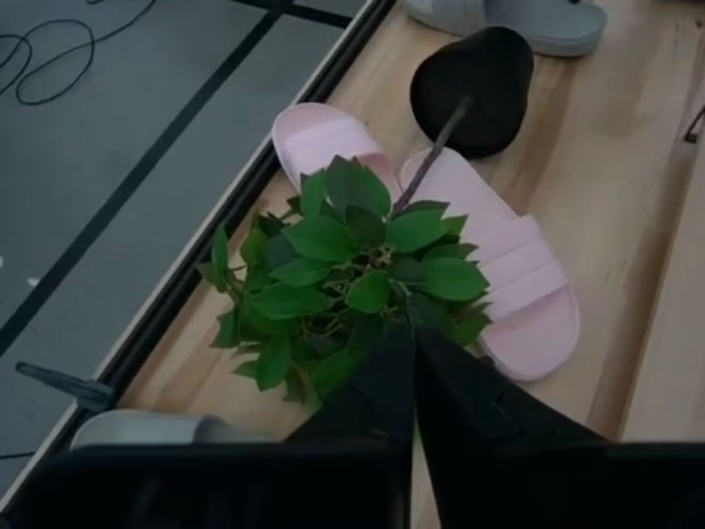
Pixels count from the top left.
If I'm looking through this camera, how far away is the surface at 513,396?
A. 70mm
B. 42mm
A
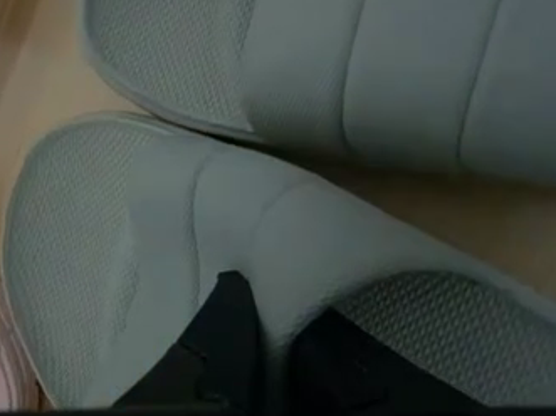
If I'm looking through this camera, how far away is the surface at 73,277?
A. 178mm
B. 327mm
A
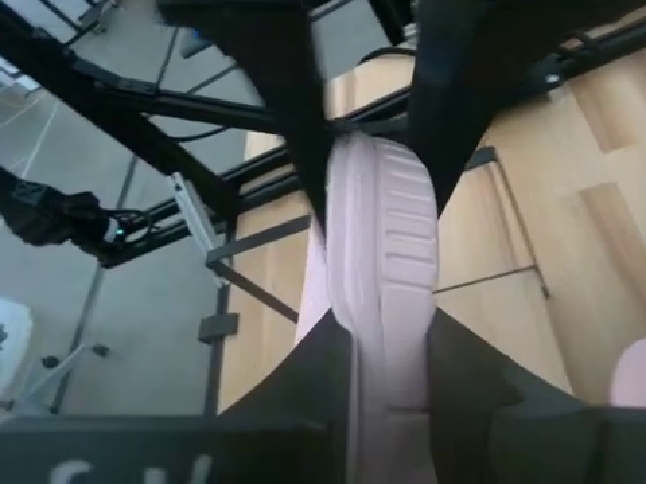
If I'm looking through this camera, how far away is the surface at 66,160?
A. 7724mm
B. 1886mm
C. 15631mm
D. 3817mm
D
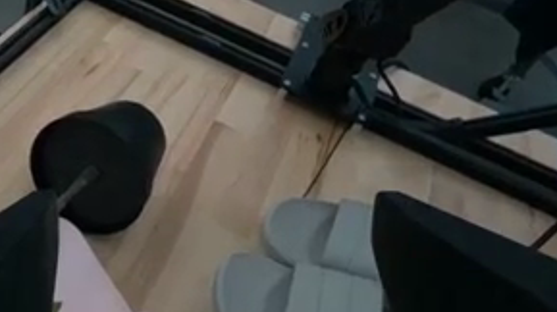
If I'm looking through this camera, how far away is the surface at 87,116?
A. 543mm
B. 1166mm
A
